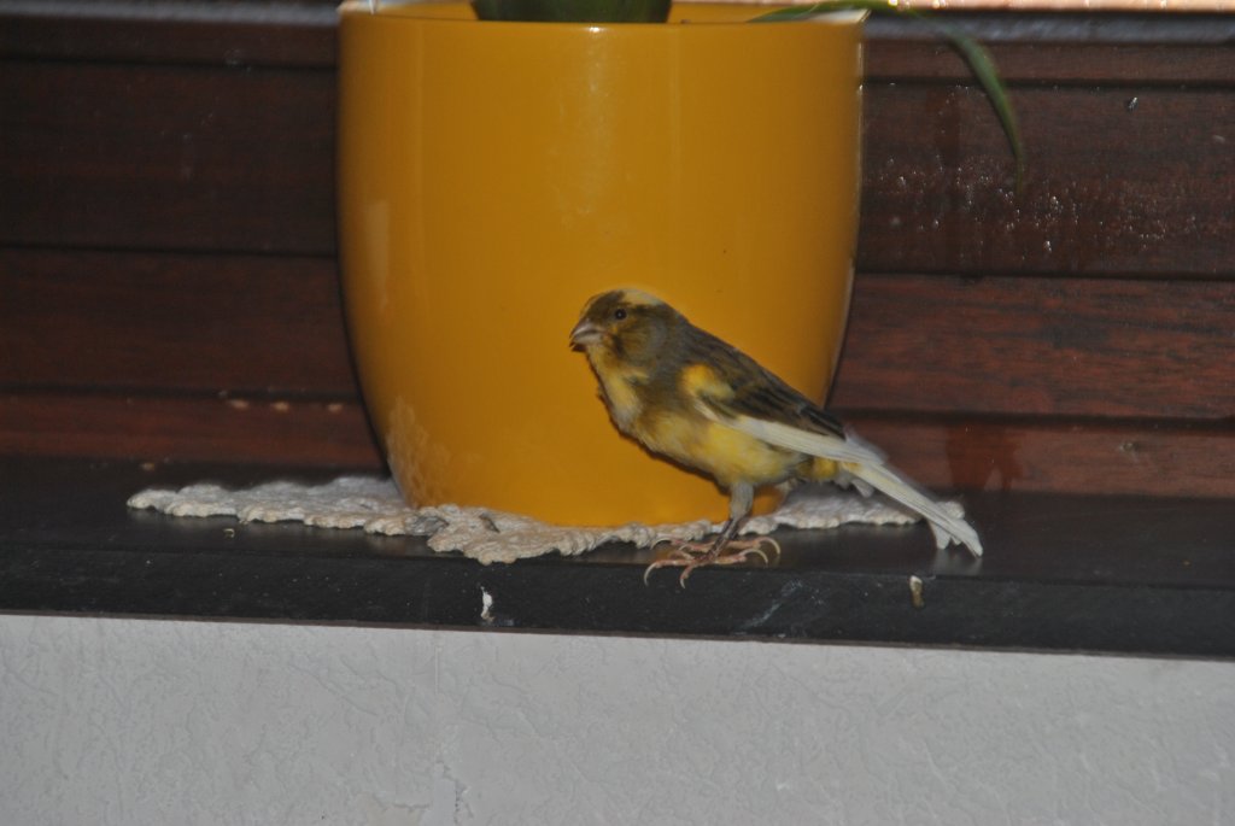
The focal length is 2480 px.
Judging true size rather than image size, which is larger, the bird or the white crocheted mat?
the white crocheted mat

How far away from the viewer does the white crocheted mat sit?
about 708 millimeters

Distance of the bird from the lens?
about 678 millimeters

